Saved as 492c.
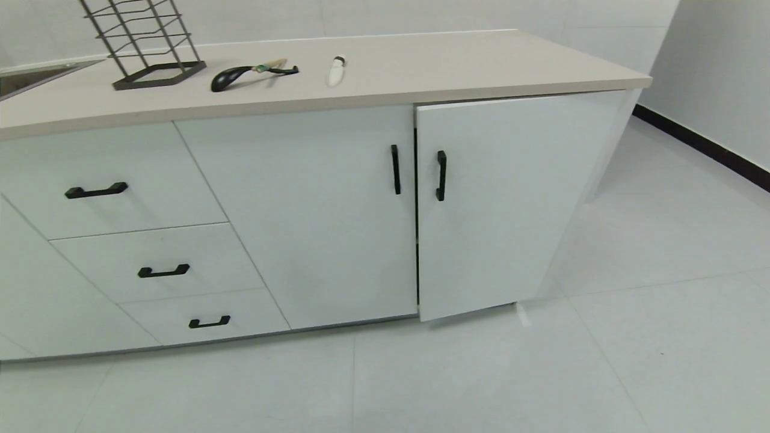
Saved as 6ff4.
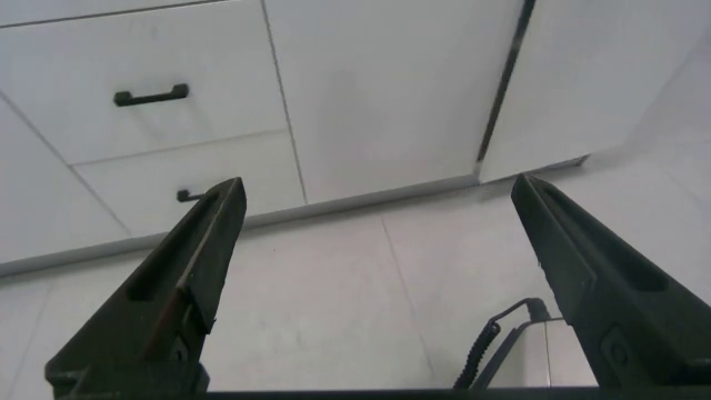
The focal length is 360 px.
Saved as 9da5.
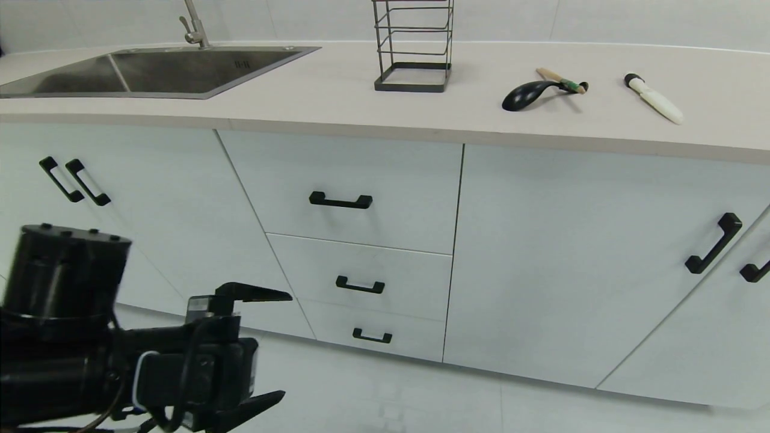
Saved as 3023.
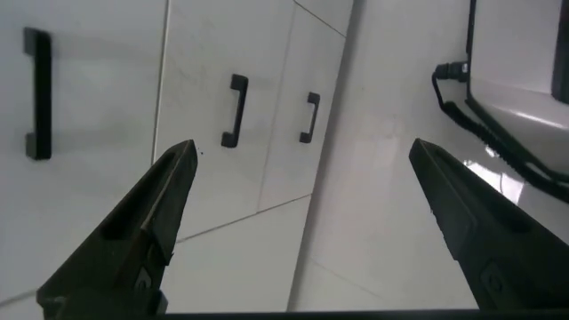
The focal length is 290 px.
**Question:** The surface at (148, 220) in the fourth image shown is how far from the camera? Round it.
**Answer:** The surface at (148, 220) in the fourth image shown sits about 8 centimeters away.

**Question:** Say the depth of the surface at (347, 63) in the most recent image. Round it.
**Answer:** I'd estimate 76 centimeters.

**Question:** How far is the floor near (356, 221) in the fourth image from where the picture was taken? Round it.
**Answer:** It's 78 centimeters away.

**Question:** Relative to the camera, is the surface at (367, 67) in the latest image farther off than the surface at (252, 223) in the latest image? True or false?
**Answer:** True

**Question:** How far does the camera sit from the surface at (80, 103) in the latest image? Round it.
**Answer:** I'd say 27 centimeters.

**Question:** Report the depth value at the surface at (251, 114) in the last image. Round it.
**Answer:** It's 45 centimeters away.

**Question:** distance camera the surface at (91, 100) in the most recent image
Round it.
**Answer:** 27 centimeters or so.

